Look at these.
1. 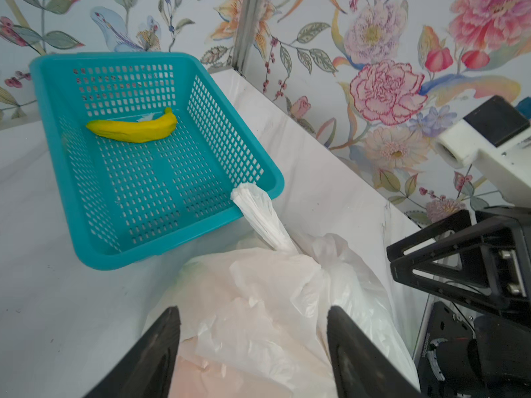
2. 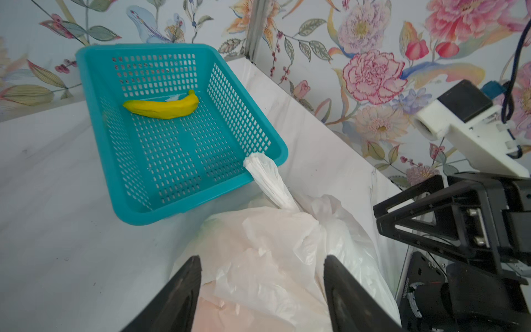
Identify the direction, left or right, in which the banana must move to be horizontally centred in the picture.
right
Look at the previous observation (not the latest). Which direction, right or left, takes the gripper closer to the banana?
left
